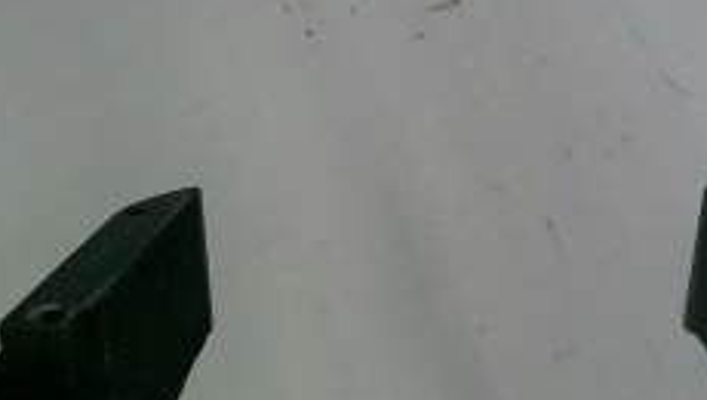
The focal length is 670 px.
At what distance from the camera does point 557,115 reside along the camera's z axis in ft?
0.787

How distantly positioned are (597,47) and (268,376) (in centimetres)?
16.8

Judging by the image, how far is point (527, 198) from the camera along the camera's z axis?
0.235 metres

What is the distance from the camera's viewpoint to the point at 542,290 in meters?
0.228

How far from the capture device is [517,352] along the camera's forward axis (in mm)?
224

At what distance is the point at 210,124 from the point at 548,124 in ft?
0.406

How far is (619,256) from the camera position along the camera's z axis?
228 millimetres

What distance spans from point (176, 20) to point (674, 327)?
213mm

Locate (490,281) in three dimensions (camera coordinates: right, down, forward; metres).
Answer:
(0.048, 0.028, 0.230)

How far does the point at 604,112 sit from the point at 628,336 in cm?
8.0

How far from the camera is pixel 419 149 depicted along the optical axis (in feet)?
0.790

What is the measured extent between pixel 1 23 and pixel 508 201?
205 millimetres

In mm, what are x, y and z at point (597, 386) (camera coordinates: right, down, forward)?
(82, 62, 220)

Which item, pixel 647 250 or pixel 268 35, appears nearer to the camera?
pixel 647 250

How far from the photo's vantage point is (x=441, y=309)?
22.9cm

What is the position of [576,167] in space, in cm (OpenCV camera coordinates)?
(8.0, -1.2, 23.6)

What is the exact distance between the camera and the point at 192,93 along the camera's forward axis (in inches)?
9.88

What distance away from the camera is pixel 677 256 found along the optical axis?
8.94 inches

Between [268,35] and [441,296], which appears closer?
[441,296]

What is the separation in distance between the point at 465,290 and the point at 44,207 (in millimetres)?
154

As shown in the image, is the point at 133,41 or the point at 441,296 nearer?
the point at 441,296
